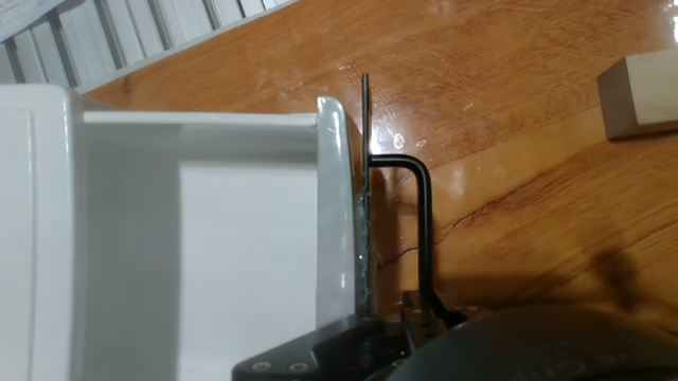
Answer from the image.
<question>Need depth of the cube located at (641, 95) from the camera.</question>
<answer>310 mm.</answer>
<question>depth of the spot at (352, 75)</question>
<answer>381 mm.</answer>
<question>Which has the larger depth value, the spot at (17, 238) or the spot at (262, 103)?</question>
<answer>The spot at (262, 103).</answer>
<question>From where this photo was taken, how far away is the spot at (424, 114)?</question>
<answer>374 mm.</answer>
